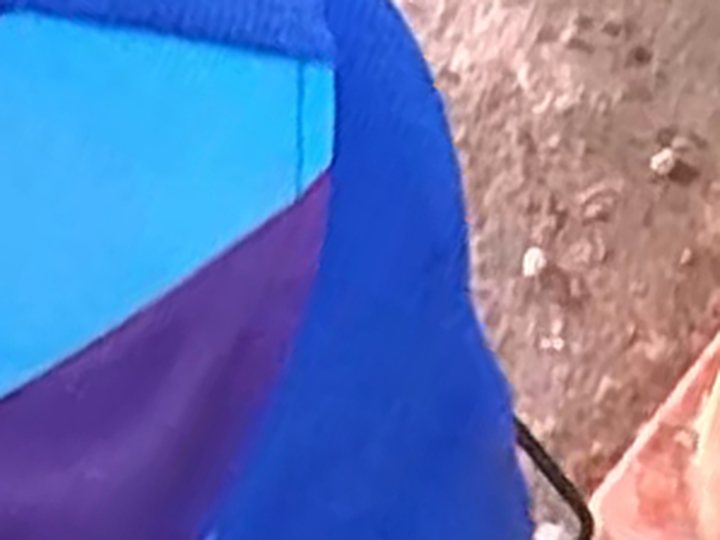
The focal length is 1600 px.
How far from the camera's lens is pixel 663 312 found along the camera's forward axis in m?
1.50

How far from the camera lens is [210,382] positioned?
194mm

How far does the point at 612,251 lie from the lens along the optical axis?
1.54m

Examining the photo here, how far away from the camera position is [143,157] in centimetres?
18.3

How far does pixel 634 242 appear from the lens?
1539 mm

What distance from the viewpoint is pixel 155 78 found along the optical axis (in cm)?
18.2

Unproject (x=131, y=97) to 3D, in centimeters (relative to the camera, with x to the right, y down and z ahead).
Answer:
(-2.5, -1.9, 18.1)

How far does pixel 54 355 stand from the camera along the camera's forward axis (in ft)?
0.60

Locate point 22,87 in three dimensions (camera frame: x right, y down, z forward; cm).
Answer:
(-3.5, -1.9, 17.7)

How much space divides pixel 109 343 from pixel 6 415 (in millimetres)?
13

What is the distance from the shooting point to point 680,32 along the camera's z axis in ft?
5.55

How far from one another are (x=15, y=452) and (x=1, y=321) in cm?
1.4

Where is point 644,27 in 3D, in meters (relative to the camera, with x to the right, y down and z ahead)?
(0.302, -0.259, 1.682)

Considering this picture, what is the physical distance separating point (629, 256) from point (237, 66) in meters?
1.38

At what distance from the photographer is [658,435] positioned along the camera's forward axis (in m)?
1.42

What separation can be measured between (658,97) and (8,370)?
5.081 feet
